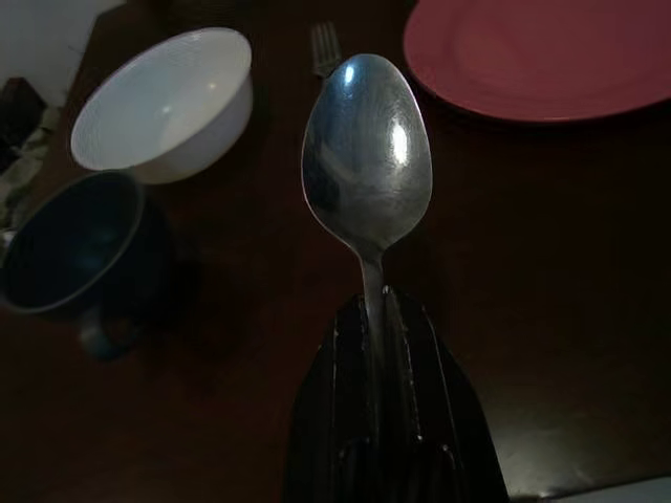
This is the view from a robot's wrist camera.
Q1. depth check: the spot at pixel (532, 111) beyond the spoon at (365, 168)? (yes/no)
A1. Yes

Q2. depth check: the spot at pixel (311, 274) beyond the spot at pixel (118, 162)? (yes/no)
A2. No

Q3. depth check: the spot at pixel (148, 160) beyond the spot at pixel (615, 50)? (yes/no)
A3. Yes

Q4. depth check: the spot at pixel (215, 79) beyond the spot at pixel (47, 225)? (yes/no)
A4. Yes

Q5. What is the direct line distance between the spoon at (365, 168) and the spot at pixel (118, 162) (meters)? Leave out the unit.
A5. 0.276

